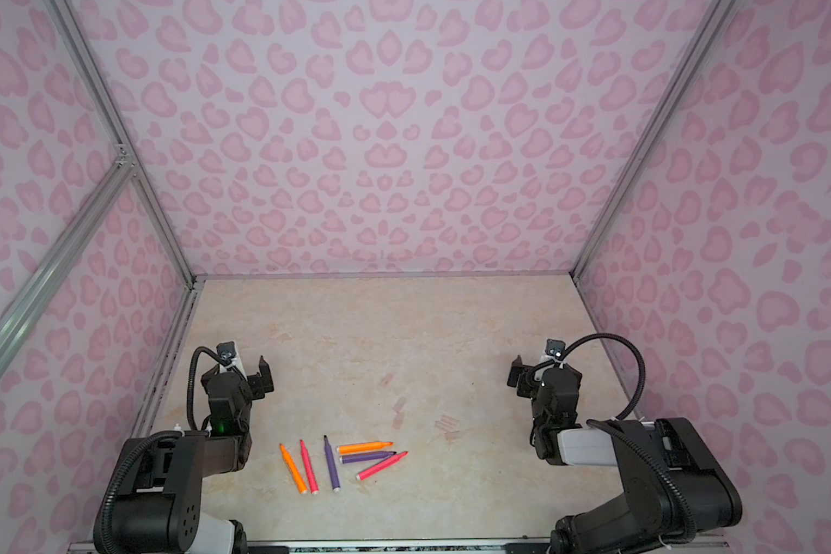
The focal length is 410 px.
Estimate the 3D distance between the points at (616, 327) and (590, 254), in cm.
23.3
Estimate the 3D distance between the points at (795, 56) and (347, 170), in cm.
81.0
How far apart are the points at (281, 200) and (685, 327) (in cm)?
98.2
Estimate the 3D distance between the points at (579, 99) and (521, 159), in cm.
16.2
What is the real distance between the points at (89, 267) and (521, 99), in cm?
98.7
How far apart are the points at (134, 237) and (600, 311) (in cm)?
127.2
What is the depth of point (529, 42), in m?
0.810
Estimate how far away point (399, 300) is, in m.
1.180
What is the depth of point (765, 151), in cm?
70.2
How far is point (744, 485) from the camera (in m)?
0.742
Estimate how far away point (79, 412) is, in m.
0.818
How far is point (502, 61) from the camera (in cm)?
83.6
